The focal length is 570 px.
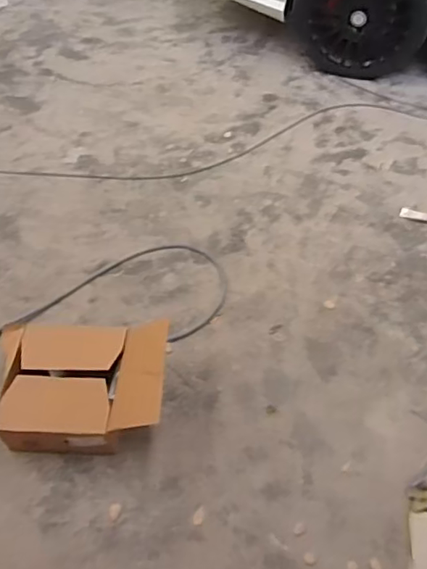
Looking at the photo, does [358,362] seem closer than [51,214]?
Yes

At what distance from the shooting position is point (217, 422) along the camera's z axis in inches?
67.12

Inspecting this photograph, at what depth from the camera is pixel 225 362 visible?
5.958ft

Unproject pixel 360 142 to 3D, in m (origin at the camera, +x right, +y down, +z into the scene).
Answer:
(0.639, -0.621, 2.409)

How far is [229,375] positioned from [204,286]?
344 mm

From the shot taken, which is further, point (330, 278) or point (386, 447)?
point (330, 278)

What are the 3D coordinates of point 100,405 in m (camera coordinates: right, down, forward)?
(-0.319, 0.334, 1.639)

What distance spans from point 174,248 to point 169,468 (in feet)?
2.56

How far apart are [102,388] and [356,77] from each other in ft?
6.42

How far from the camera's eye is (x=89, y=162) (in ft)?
7.68

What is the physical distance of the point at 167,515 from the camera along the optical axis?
158.3cm

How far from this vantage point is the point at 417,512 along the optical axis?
853 millimetres

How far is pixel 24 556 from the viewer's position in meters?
1.55

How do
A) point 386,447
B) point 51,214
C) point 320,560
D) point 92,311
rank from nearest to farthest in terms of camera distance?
point 320,560 → point 386,447 → point 92,311 → point 51,214

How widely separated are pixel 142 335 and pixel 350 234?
95.7cm

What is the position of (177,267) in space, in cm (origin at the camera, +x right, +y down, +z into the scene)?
(-12.8, -6.8, 203.4)

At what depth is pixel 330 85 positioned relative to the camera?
262.0 centimetres

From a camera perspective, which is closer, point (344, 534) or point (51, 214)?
point (344, 534)

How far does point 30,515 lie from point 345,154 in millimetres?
1756

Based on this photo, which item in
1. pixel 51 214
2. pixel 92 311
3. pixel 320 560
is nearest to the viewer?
pixel 320 560

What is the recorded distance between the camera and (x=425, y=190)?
7.233ft

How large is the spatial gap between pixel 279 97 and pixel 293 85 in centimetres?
13.4

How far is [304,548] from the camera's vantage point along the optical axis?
153.0 cm
